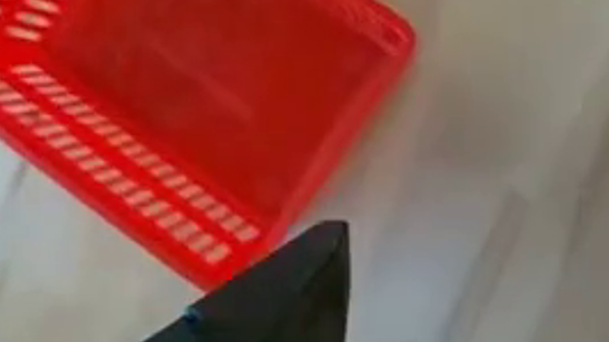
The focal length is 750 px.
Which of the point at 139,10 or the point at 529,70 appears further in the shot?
the point at 139,10

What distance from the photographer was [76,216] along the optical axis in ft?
1.120

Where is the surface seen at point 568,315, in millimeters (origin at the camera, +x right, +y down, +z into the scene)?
(107, 59, 290)

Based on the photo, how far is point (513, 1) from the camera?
281 millimetres

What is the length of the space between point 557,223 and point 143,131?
17.3cm

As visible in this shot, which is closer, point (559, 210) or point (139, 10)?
point (559, 210)

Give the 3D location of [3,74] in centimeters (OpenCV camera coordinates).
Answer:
(-11.4, -3.8, 31.0)

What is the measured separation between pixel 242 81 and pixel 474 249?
11.7 centimetres

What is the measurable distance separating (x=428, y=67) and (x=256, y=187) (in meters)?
0.086

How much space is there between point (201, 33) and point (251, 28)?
2.1 cm

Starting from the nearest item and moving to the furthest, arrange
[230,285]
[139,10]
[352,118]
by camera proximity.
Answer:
[230,285]
[352,118]
[139,10]

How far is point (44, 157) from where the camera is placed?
276mm

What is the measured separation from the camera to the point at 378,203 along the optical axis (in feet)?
1.004

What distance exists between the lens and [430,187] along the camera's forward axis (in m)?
0.299

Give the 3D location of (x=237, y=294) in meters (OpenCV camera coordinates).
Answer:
(-0.007, 0.013, 0.083)

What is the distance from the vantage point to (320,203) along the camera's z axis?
31.1cm

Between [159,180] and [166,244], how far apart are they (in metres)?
0.039

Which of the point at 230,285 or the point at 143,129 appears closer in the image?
the point at 230,285

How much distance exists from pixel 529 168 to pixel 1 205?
0.228 meters

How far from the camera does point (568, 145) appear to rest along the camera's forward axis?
28.2 centimetres

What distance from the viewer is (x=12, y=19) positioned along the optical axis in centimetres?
31.2

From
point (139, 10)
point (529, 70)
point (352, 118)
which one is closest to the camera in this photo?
point (352, 118)

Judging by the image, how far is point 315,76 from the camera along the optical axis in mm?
303
